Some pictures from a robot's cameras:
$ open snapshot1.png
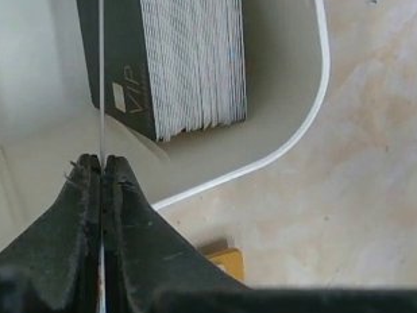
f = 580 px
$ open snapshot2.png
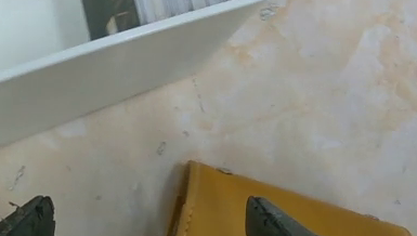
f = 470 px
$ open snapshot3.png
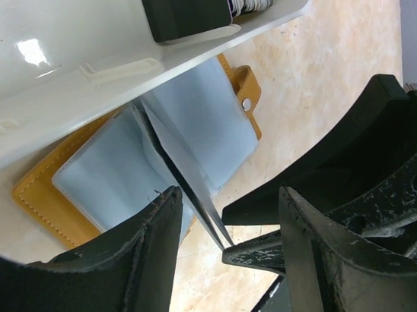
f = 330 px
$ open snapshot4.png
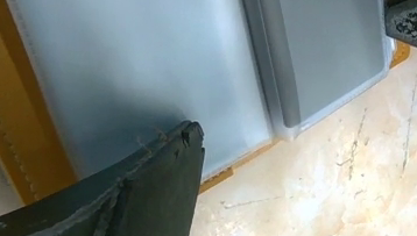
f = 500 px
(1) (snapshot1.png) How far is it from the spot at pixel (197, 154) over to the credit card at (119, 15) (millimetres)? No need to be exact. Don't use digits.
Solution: fifty-six millimetres
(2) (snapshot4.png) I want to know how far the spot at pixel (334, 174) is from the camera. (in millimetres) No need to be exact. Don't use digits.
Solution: two hundred nine millimetres
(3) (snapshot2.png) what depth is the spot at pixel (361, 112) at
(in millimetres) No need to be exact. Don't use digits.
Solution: two hundred forty millimetres
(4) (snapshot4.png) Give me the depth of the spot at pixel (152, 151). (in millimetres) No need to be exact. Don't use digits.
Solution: one hundred twenty-four millimetres
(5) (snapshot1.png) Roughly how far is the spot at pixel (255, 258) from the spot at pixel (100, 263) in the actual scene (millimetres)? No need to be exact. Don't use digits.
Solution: two hundred fifty-three millimetres
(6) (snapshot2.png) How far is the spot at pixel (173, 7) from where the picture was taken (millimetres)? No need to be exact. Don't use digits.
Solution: one hundred fifty-eight millimetres
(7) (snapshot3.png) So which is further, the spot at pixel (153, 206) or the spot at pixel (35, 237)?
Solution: the spot at pixel (35, 237)
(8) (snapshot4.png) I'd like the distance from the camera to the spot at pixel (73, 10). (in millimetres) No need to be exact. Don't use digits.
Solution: one hundred twenty-eight millimetres
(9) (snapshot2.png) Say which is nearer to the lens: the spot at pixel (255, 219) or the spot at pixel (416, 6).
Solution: the spot at pixel (255, 219)
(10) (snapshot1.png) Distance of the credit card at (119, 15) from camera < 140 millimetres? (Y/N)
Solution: N
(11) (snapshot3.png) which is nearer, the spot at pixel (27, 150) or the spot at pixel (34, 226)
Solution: the spot at pixel (27, 150)
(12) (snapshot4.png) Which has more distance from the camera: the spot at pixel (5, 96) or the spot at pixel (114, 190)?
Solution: the spot at pixel (5, 96)
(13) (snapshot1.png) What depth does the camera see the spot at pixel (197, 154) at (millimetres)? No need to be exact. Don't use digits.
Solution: two hundred eight millimetres
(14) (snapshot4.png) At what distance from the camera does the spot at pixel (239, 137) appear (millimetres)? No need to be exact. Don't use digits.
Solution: one hundred sixty-seven millimetres
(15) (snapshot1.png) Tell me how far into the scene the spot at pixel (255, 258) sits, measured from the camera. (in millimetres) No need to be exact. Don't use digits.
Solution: three hundred thirty-two millimetres
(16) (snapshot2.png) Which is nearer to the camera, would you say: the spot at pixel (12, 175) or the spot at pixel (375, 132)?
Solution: the spot at pixel (12, 175)
